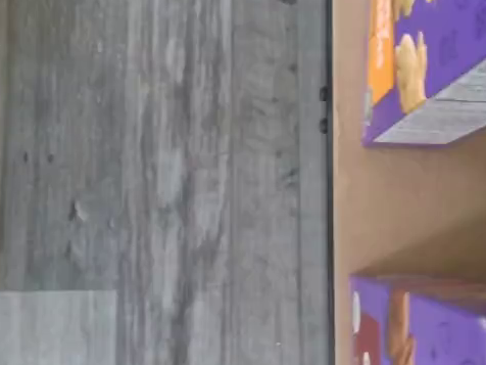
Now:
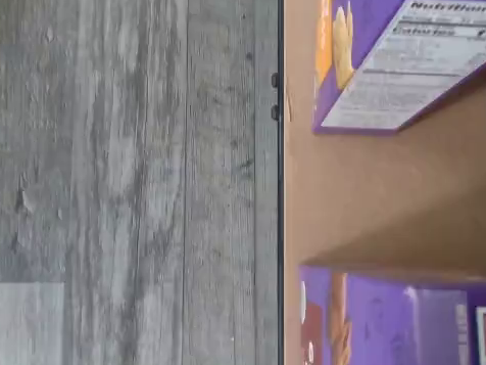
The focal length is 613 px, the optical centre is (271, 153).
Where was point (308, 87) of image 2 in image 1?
[357, 102]
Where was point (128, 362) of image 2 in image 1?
out of view
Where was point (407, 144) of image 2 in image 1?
[455, 158]
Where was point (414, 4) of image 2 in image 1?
out of view
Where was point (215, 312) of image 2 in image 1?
[263, 318]
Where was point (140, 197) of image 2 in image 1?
[188, 207]
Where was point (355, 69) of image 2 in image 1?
[428, 97]
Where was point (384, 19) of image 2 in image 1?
[472, 60]
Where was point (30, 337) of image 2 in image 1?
[84, 343]
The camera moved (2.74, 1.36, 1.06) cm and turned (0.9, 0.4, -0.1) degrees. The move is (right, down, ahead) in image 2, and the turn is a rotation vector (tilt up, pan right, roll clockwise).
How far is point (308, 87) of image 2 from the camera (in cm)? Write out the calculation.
In image 1: (357, 102)
Lens distortion: small
With the camera's turn undone = (357, 102) rotated by (-0.9, -0.4, 0.1) degrees = (353, 112)
Disparity in x = 353 - 308 = 45 px
Pixels from centre = 353 - 271 = 82 px
Depth = (focal length * move right - pixels from centre * move ahead) / disparity = (613 * 2.74 - 82 * 1.06) / 45 = (1679.62 - 86.92) / 45 = 1592.7 / 45 = 35.4 cm
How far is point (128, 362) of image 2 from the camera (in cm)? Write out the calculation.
In image 1: out of view, so can't triangulate
Depth by eye ~ 39.2 cm
